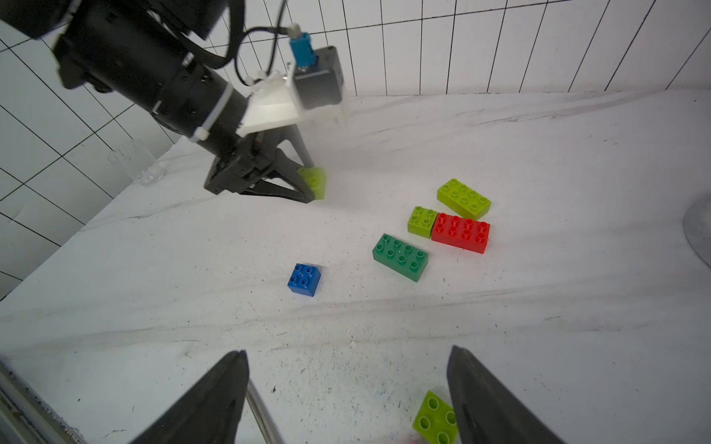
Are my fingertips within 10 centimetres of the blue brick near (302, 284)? no
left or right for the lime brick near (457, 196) Right, that's it.
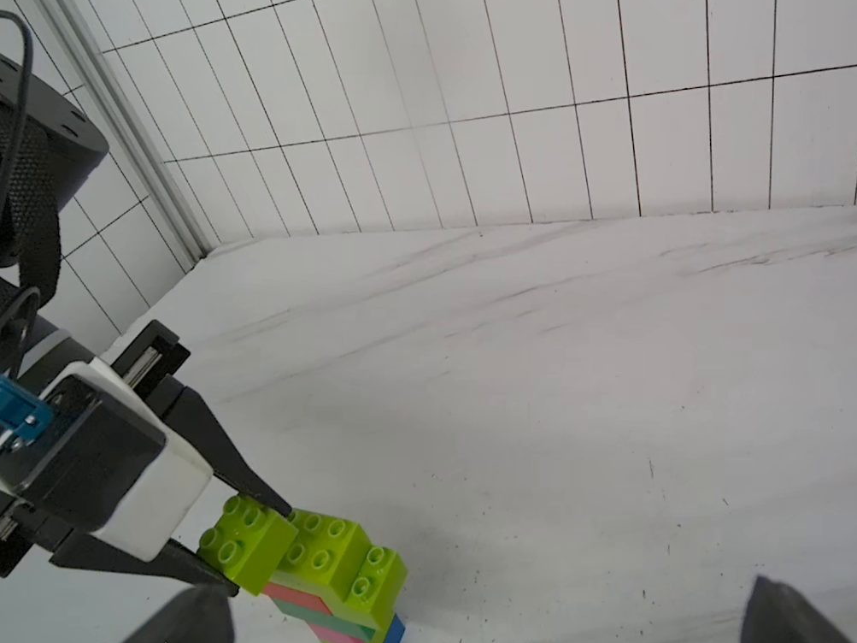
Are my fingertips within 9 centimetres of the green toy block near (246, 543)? no
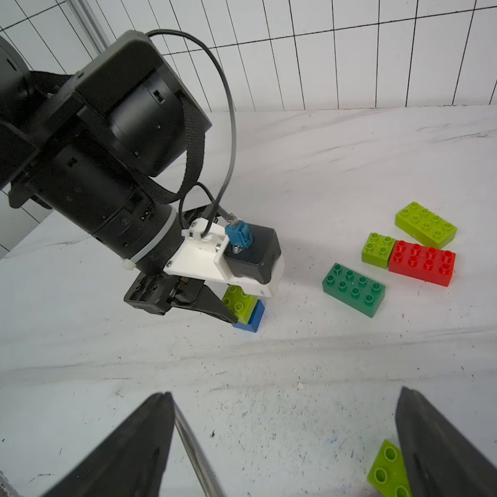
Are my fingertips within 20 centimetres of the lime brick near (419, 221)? no
